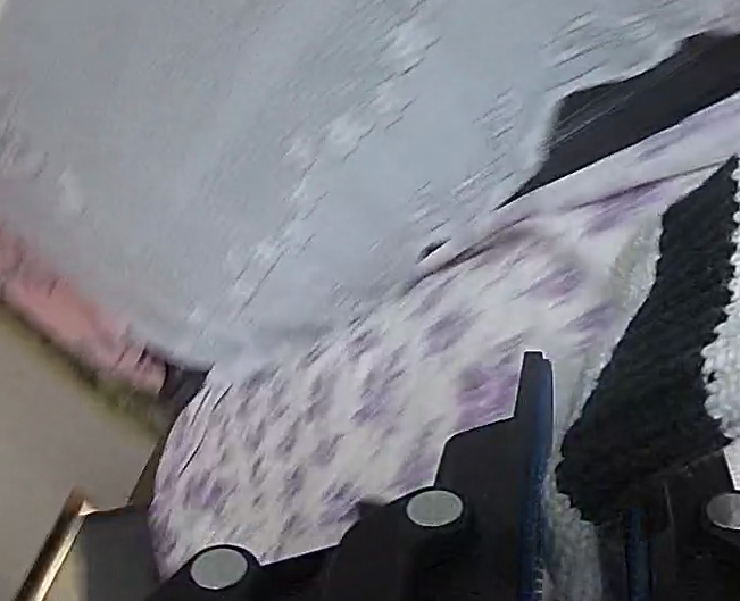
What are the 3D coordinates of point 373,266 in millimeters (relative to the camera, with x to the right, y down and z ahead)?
(4, -35, 724)

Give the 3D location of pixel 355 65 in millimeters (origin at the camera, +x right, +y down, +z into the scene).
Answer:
(-18, -192, 562)

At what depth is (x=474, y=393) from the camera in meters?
0.409

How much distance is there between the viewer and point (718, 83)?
403 mm

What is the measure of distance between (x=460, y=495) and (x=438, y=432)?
0.339 m

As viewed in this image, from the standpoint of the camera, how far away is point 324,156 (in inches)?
25.47

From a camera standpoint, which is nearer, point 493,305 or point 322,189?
point 493,305

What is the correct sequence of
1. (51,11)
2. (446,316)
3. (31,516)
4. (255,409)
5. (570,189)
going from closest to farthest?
1. (570,189)
2. (446,316)
3. (51,11)
4. (255,409)
5. (31,516)

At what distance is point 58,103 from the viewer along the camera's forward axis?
767 mm

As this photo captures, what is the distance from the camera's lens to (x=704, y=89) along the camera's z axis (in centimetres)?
41.2

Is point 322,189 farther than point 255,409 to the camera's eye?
No

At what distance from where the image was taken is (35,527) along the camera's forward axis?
5.143 feet

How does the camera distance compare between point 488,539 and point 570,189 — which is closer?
point 488,539

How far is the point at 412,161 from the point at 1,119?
609 millimetres

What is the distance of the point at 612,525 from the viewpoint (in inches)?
3.26

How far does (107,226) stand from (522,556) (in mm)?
900

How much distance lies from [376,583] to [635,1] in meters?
0.444

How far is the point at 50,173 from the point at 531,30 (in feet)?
2.237

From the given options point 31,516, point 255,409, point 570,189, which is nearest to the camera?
point 570,189

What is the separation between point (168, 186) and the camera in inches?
30.56

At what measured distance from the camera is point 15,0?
687 mm

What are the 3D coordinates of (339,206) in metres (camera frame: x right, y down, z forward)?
(-0.031, -0.091, 0.685)

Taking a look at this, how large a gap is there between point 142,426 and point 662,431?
1884 mm
